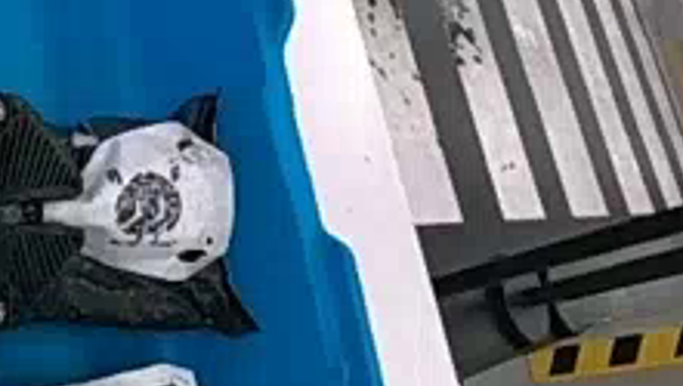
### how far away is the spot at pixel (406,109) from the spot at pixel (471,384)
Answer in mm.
847mm

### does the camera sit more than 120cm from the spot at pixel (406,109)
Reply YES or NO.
YES

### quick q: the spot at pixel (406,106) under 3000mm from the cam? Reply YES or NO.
YES

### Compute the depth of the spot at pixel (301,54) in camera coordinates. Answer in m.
0.384m

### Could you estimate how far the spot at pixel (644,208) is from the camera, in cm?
408.4cm

